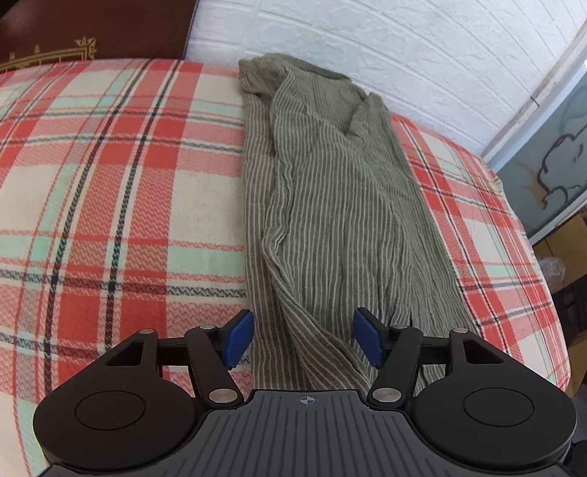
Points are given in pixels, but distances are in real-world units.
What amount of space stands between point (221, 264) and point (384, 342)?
14.2 cm

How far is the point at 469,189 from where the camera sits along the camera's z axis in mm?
445

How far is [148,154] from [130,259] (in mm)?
116

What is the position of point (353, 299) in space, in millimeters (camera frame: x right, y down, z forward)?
(44, 44, 199)

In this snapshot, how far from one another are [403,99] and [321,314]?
534 millimetres

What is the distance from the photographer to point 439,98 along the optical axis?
516 mm

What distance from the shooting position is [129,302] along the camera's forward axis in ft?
0.542

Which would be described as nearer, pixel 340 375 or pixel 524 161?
pixel 340 375

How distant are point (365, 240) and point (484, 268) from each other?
0.247 m

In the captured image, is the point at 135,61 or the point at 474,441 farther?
the point at 135,61

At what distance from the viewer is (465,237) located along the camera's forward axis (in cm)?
35.8

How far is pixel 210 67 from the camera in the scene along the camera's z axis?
1.205ft

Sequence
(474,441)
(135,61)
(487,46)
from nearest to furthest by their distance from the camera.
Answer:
(474,441) → (135,61) → (487,46)

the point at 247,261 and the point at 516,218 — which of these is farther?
the point at 516,218

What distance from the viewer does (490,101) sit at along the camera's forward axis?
1.679 ft

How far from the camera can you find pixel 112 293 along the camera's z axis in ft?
0.538

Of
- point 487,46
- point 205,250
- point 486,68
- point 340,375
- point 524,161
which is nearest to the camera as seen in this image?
point 340,375

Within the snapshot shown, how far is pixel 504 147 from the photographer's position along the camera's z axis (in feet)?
2.019

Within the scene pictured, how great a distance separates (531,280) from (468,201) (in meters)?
0.202

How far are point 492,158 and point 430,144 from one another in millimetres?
380

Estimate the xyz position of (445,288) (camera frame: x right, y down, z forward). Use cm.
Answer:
(15.6, 5.1, 25.5)

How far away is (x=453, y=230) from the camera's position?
0.353 meters

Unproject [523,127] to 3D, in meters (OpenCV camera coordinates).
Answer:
(0.645, -0.324, 0.544)
